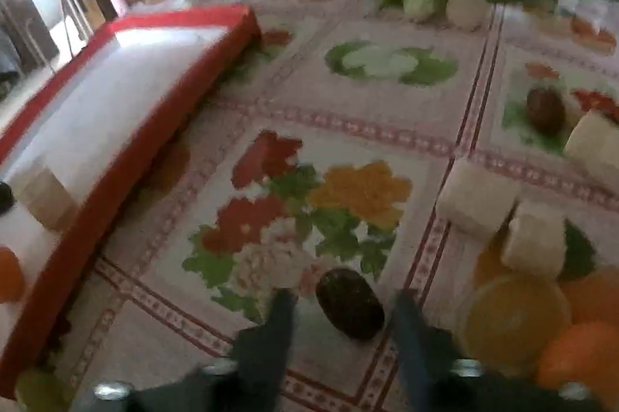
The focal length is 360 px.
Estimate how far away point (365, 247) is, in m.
0.144
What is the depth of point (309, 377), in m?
0.118
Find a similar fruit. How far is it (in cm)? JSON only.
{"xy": [350, 304], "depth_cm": 11.8}
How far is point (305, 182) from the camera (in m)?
0.167
